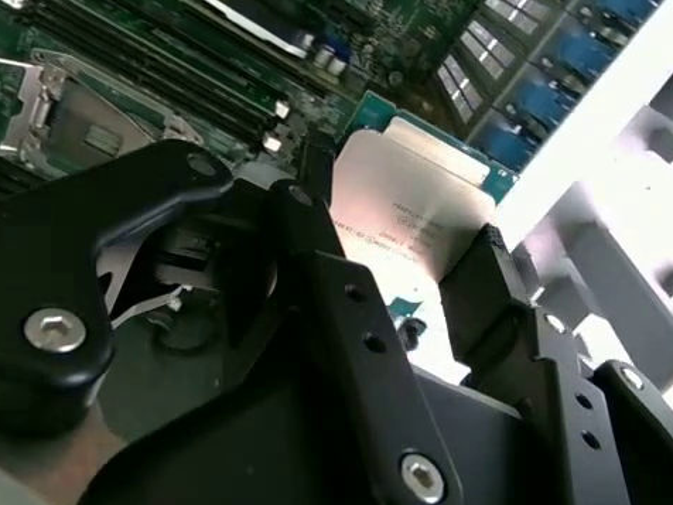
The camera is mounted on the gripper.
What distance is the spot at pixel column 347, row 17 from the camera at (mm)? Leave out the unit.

294

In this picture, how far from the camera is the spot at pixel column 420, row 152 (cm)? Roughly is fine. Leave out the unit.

14

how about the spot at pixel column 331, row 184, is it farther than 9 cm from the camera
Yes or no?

yes

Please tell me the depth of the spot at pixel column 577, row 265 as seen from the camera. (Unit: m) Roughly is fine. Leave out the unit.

0.38

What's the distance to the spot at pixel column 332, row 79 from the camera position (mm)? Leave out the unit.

246

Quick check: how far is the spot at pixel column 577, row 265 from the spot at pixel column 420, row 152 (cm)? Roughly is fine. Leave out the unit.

28

